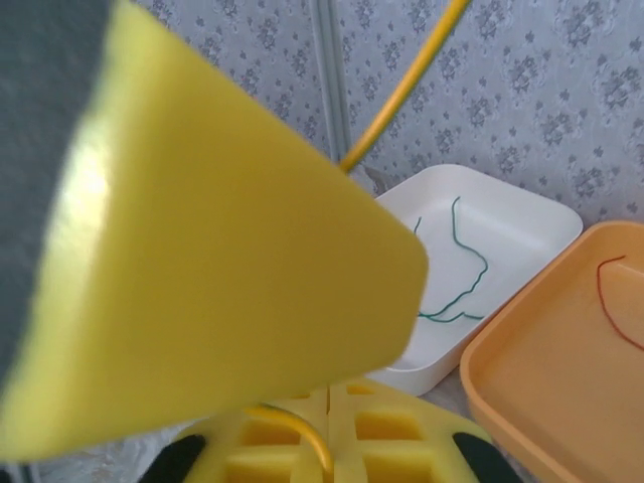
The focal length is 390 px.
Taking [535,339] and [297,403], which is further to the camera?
[535,339]

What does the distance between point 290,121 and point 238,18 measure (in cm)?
20.5

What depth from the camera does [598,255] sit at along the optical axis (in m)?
0.52

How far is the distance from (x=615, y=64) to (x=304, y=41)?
1.618ft

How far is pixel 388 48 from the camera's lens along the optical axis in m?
0.67

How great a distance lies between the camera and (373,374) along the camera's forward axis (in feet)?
1.40

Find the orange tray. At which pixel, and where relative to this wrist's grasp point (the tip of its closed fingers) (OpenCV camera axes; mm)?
[533,403], offset (223, 136, 320)

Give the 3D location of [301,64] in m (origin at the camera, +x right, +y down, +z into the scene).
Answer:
(-0.042, -0.336, 0.743)

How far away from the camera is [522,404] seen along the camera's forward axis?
0.41 metres

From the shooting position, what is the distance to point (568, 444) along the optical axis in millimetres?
380

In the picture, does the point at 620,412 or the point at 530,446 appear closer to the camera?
the point at 530,446

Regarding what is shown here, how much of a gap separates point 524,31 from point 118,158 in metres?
0.61

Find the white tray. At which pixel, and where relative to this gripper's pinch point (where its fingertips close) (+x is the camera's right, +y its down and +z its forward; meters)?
[523,216], offset (0.301, -0.073, 0.496)

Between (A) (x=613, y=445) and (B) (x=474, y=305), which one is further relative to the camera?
(B) (x=474, y=305)

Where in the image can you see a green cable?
[483,271]

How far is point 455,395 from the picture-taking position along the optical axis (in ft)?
1.44

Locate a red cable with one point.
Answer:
(599, 287)

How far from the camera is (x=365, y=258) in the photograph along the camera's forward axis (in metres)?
0.04

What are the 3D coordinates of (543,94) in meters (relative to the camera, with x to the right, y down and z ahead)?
(0.296, -0.198, 0.522)

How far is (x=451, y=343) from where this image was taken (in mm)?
481

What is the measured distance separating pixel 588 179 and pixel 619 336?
0.21m
